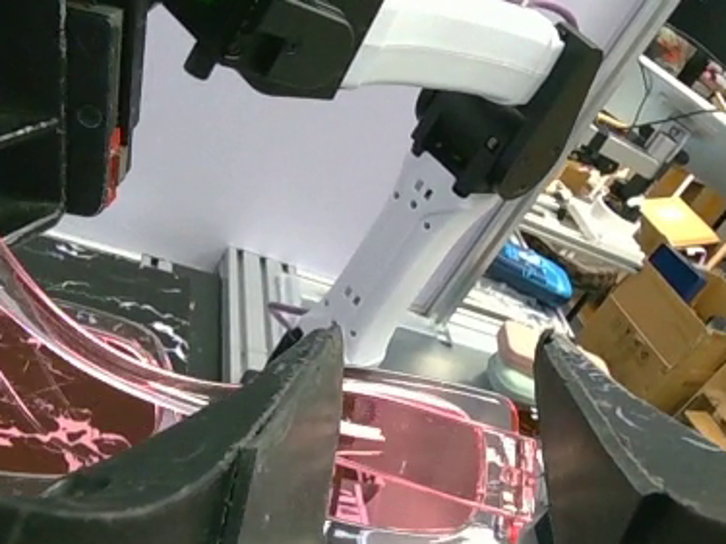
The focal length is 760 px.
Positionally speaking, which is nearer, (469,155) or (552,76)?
(552,76)

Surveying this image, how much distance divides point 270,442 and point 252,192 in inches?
33.04

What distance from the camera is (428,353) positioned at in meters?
0.981

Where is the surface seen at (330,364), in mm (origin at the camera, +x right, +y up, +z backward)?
(-6, -17, -144)

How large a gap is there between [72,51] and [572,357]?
128 mm

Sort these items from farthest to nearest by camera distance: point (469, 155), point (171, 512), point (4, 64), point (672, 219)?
1. point (672, 219)
2. point (469, 155)
3. point (4, 64)
4. point (171, 512)

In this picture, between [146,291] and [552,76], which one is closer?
[552,76]

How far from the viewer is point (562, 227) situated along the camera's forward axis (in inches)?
59.09

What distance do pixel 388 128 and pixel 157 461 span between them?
841 mm

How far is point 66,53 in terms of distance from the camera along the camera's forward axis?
17.4 cm

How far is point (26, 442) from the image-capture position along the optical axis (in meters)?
0.612

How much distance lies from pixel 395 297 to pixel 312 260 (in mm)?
435

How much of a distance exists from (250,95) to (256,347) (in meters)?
0.275

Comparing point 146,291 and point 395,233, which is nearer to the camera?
point 395,233

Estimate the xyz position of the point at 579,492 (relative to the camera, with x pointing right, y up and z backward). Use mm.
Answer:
(30, -31, -103)

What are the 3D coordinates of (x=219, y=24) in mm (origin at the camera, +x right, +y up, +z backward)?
(-52, 90, -279)

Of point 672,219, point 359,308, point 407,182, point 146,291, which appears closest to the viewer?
point 407,182

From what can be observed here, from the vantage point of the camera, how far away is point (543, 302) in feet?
4.099

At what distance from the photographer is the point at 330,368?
0.472ft

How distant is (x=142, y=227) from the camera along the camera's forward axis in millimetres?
914

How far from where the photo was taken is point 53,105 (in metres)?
0.177

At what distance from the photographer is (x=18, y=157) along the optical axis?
179mm

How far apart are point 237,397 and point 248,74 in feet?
0.682
